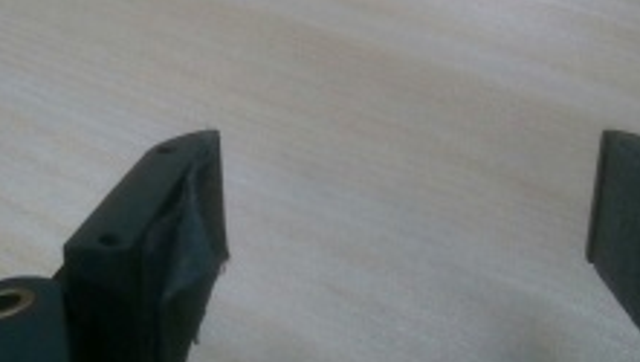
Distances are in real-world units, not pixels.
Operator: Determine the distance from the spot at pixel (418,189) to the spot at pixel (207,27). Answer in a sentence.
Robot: I'd say 79 mm.
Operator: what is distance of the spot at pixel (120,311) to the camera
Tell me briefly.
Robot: Estimated at 72 mm.
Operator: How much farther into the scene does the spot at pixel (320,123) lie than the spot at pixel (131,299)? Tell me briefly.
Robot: 92 mm.
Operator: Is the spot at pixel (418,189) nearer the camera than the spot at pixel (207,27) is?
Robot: Yes
